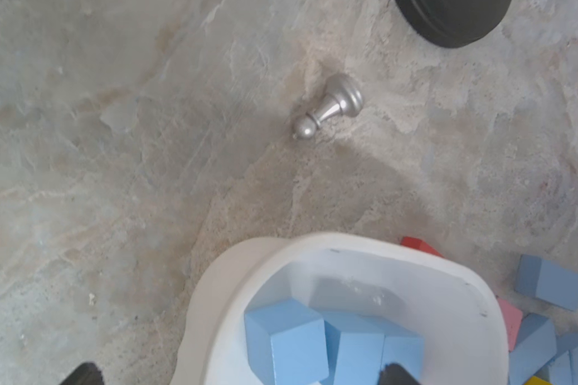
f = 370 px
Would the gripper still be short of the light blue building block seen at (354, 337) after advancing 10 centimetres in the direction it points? No
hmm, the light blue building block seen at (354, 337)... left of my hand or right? The answer is right.
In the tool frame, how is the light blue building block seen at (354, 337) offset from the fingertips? Shift 5.7 centimetres to the right, 6.9 centimetres down and 6.8 centimetres forward.
